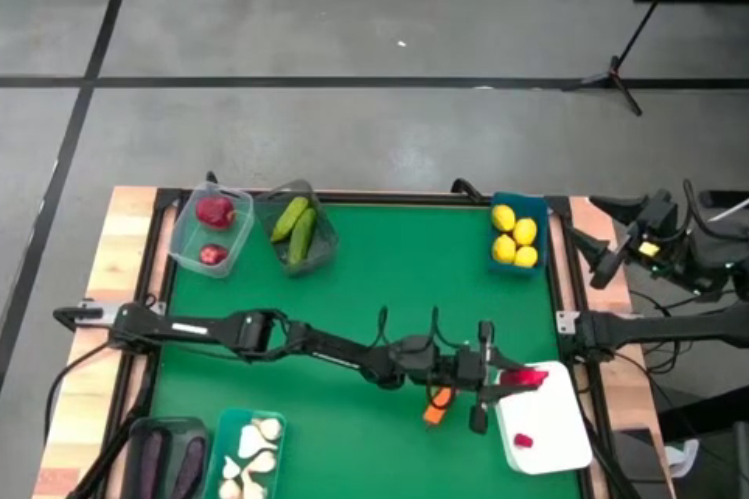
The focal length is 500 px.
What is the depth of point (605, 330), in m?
0.91
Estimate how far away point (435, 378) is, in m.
0.84
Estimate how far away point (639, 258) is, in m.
0.71
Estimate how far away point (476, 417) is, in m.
0.79
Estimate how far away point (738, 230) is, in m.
0.60
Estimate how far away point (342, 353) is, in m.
0.84
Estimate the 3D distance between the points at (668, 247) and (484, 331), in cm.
29.1
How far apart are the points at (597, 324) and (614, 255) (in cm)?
26.9
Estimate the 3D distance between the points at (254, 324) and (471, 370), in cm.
36.4
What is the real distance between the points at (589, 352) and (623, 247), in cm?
27.2
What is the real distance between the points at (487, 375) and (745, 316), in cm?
45.6
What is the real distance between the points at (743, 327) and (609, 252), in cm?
35.3
